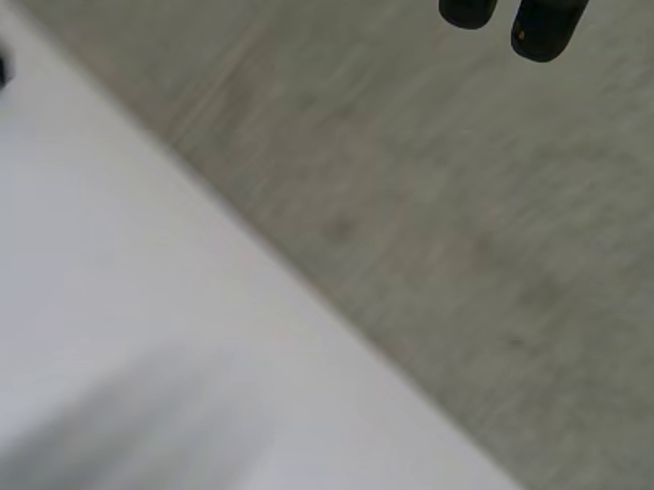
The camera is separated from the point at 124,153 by 0.63 m.
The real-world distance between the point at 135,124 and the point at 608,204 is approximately 0.49 m.
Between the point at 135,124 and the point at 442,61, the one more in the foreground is the point at 442,61.
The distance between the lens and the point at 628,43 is 0.58 m.
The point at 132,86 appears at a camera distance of 0.72 m.
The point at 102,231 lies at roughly 0.49 m from the camera.
